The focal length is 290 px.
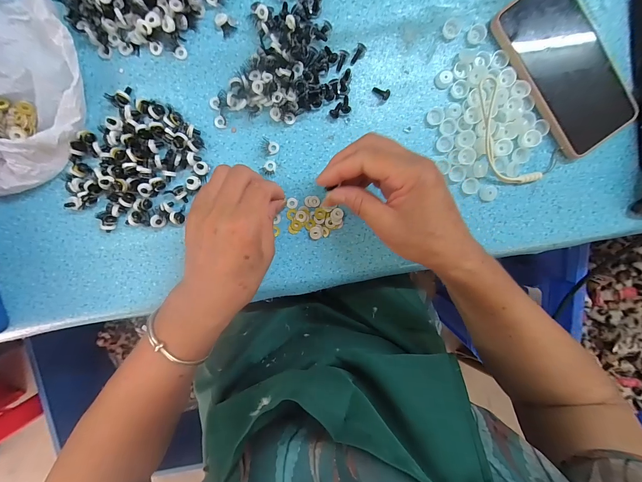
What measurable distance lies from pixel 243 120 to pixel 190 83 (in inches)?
2.37

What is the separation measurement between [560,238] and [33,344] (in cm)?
115.1

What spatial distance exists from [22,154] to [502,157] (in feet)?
1.487

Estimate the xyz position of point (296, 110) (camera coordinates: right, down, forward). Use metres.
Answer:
(-0.024, -0.128, 0.289)

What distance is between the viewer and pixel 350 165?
0.226m

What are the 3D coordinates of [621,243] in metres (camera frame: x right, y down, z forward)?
(0.617, 0.005, 0.603)

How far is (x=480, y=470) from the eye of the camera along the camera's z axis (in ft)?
0.604

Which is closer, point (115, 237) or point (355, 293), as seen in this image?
point (115, 237)

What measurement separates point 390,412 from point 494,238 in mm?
212

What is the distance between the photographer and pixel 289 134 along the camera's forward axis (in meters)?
0.296

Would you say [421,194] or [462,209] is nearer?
[421,194]

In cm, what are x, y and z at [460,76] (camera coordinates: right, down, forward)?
(13.8, -16.3, 29.1)

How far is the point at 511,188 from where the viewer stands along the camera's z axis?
1.021 feet

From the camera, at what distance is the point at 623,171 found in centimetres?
30.9

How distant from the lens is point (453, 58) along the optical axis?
291 millimetres

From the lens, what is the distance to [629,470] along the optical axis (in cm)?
20.7

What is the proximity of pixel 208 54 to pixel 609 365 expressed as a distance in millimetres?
886

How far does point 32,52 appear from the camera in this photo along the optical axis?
25.6 cm

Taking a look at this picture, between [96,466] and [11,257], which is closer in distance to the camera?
[96,466]

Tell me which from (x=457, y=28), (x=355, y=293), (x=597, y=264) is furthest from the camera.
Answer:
(x=597, y=264)

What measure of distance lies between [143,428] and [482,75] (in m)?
0.442

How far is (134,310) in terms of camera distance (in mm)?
310

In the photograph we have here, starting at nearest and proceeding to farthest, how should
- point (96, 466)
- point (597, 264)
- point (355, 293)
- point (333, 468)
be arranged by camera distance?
1. point (333, 468)
2. point (96, 466)
3. point (355, 293)
4. point (597, 264)
